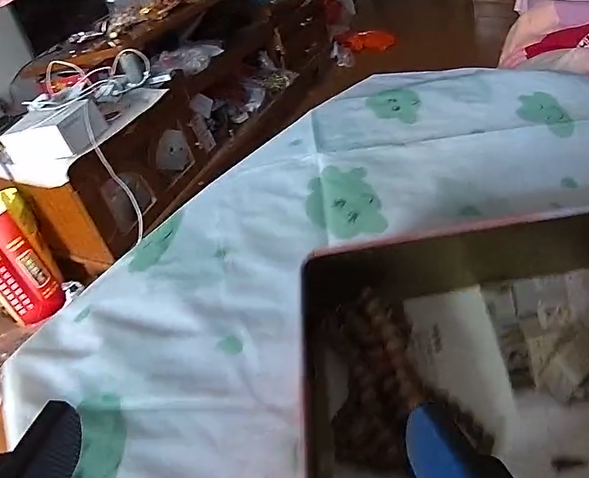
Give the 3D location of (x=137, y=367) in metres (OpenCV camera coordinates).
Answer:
(-0.077, 0.063, 0.219)

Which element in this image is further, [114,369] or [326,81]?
[326,81]

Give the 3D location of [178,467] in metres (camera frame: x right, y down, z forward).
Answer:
(-0.047, 0.095, 0.176)

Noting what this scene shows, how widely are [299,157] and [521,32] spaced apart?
0.818 meters

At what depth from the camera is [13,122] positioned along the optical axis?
3.735 ft

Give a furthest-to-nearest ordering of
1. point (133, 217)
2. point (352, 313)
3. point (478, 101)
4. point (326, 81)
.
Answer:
point (326, 81), point (133, 217), point (478, 101), point (352, 313)

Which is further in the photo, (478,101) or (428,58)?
(428,58)

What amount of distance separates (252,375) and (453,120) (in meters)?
0.242

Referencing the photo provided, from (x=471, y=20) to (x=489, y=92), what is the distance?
2563 mm

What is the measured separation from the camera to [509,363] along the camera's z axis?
19.2 cm

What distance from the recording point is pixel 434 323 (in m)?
0.216

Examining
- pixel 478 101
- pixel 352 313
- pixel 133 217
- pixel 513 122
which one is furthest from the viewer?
pixel 133 217

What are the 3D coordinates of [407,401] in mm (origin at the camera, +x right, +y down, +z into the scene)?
(43, 60, 167)

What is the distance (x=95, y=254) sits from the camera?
3.715 feet

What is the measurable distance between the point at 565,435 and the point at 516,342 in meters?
0.051

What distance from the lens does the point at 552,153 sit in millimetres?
293

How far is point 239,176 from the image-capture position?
33.2 centimetres

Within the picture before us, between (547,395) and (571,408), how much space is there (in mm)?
13

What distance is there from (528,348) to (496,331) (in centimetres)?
1.8

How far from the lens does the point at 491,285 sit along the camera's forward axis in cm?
22.4

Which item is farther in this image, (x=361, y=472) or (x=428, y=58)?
(x=428, y=58)

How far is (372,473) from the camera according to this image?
16.6cm

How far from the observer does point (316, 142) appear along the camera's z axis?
1.117 ft
